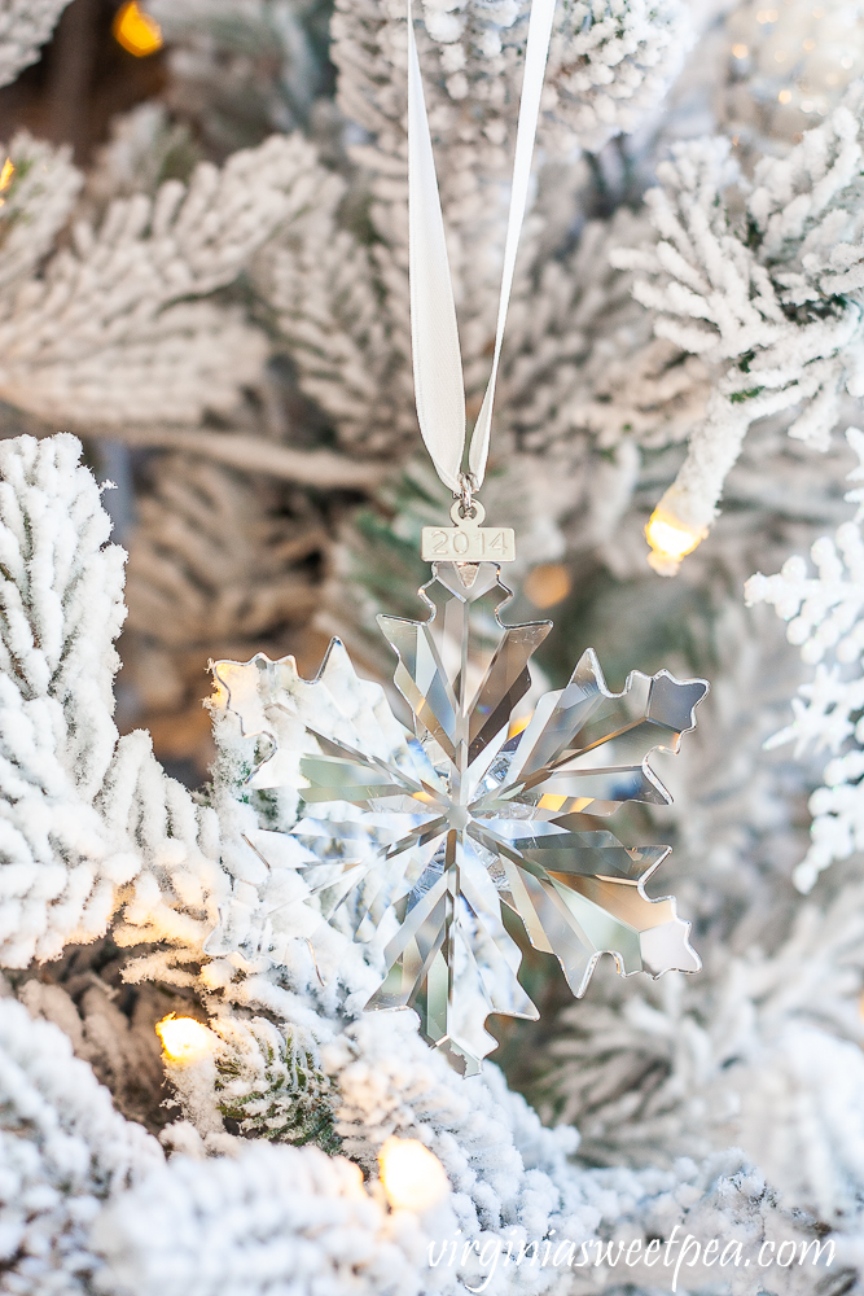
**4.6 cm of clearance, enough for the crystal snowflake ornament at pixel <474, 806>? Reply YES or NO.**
NO

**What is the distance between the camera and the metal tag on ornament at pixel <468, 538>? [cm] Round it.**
around 15 cm

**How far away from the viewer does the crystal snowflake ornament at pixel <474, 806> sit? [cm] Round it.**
around 15 cm

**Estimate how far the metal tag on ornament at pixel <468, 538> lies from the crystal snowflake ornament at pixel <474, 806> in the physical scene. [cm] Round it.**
around 4 cm

